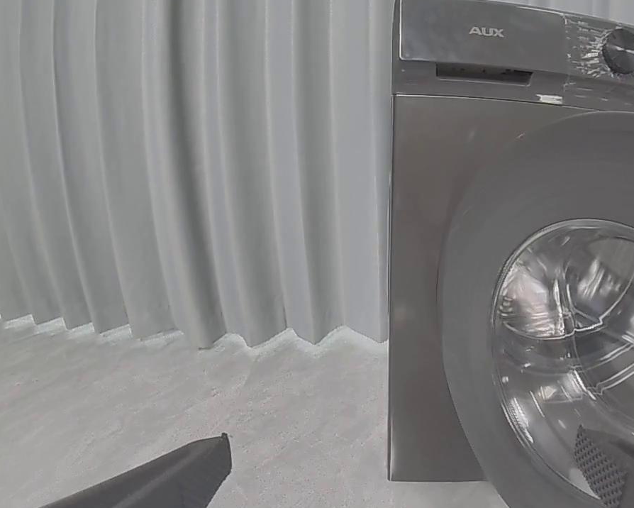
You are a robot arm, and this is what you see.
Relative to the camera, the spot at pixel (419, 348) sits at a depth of 0.532 m.
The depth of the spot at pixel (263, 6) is 0.887 m.
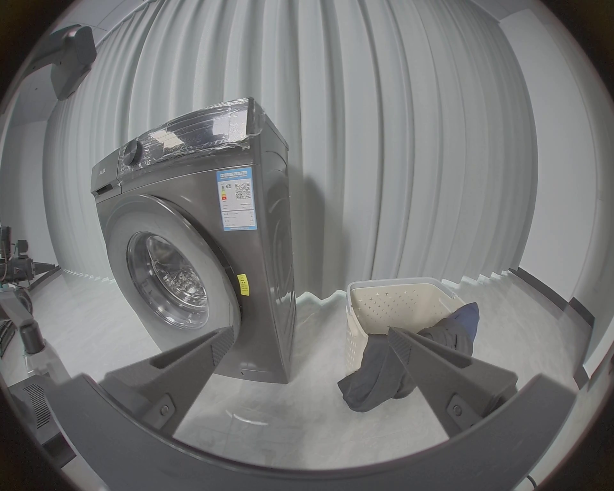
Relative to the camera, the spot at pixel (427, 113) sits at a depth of 0.622 m.
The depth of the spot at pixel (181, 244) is 0.279 m.
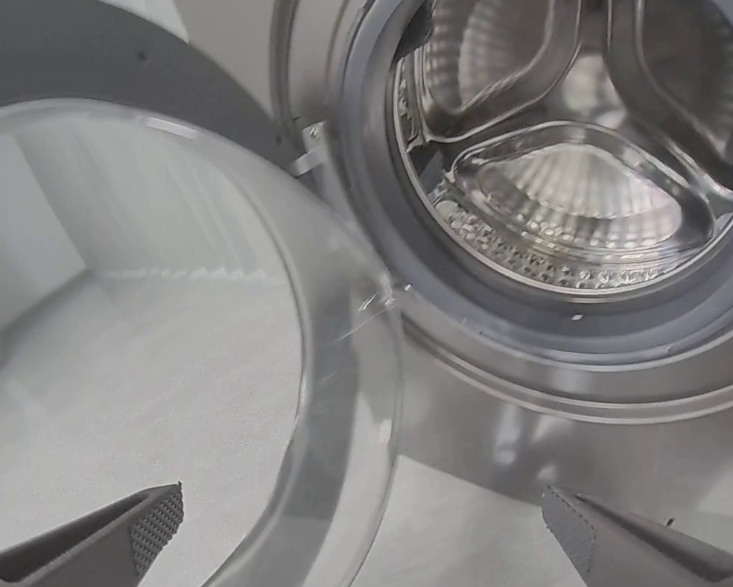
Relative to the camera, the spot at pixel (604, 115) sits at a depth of 0.410 m.
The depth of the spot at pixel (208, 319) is 1.375 m.
